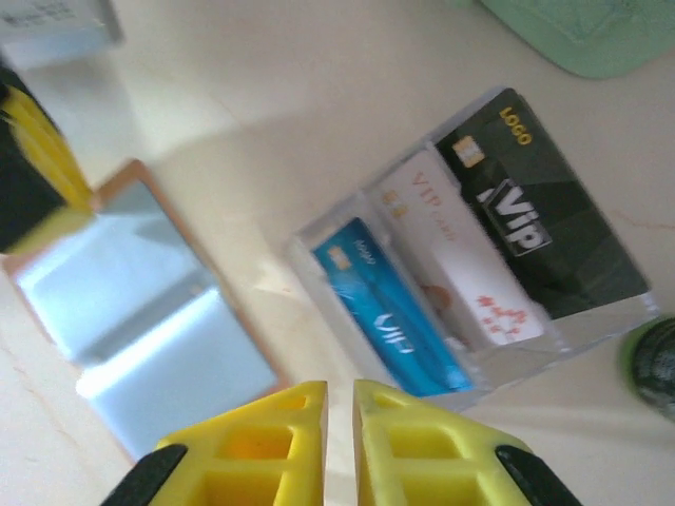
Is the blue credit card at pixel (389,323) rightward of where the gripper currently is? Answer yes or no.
yes
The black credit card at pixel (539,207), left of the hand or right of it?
right
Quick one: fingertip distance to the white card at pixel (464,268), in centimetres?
approximately 9.5 cm
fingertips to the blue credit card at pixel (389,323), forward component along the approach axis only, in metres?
approximately 0.086 m
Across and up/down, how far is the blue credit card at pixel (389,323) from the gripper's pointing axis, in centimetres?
2.2 cm right, 4.1 cm down
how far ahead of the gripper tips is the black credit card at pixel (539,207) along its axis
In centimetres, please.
approximately 7.8 cm
